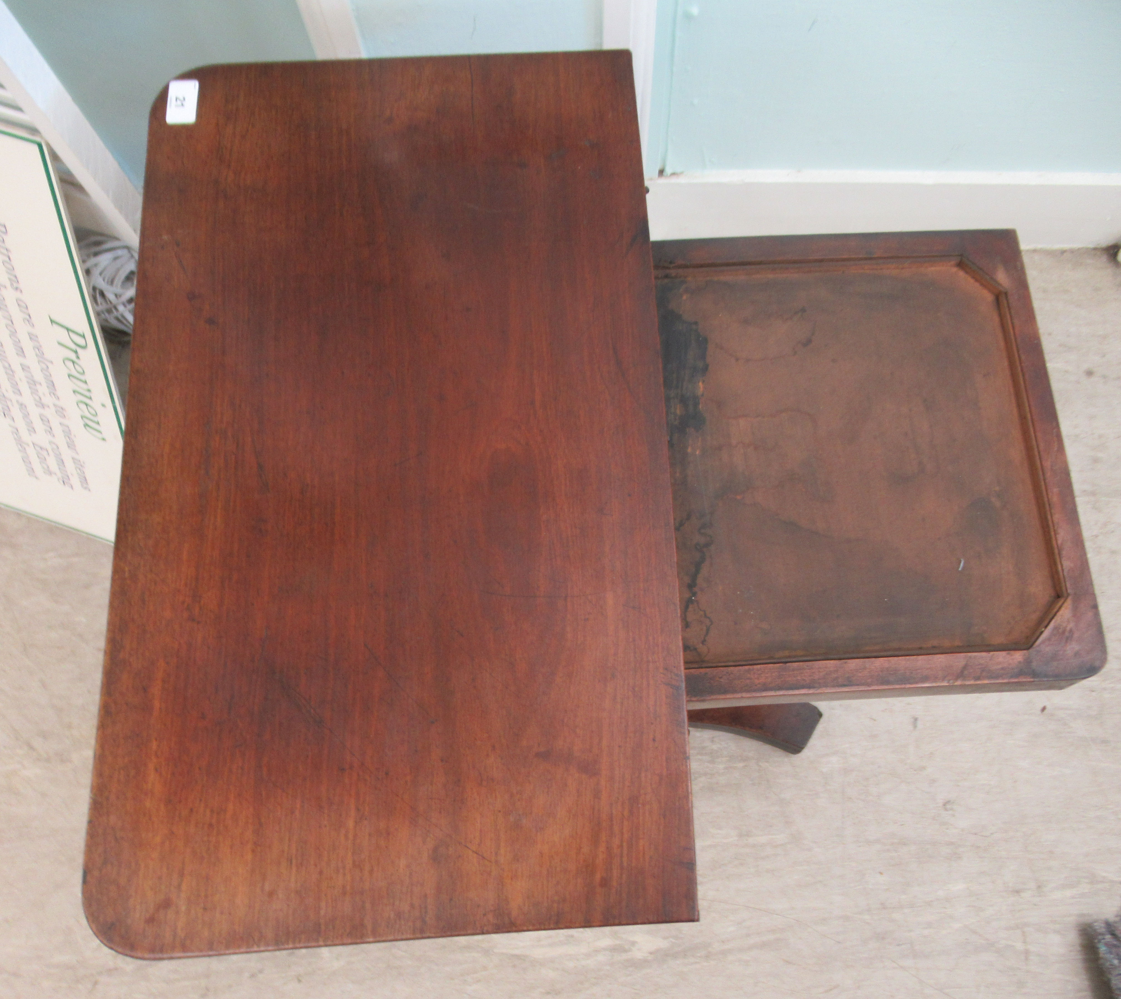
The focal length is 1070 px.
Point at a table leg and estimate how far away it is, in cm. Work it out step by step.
Position in the image: (762, 722)
Edges: (689, 717), (816, 727)
Apparent span = sqrt((816 - 689)^2 + (727 - 717)^2) = 127 px
Actual span ≈ 18.2 cm
Distance from the camera = focal length * actual span / apparent span = 1070 * 18.2 / 127 = 153.3 cm
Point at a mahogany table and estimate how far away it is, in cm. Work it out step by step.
Position in the image: (523, 508)
Edges: (108, 641), (1034, 351)
Apparent span = sqrt((1034 - 108)^2 + (641 - 351)^2) = 970 px
Actual span ≈ 91.6 cm
Distance from the camera = focal length * actual span / apparent span = 1070 * 91.6 / 970 = 101.0 cm
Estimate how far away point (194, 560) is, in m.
0.964
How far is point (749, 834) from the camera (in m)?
1.542
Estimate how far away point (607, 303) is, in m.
1.020
